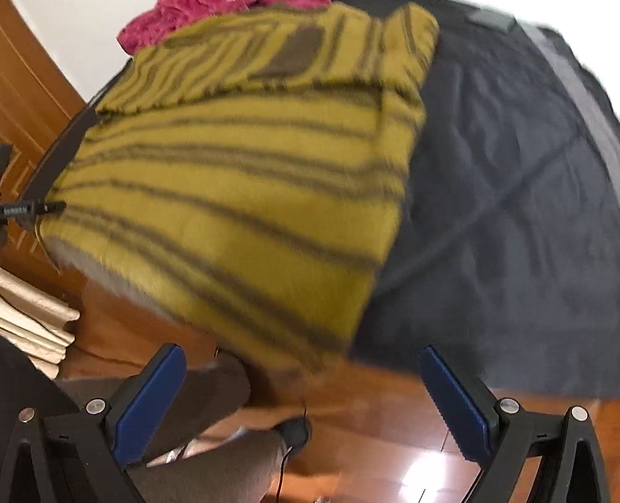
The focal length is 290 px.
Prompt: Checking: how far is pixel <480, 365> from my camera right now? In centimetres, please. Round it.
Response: 12 cm.

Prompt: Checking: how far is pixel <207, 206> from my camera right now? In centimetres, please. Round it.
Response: 20 cm.

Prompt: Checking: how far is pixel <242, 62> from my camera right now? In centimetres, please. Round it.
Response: 29 cm.

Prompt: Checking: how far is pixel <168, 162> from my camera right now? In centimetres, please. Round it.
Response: 24 cm.

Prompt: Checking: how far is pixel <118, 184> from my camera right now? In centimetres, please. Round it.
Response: 25 cm.

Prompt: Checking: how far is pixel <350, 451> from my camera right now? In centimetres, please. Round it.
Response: 71 cm.

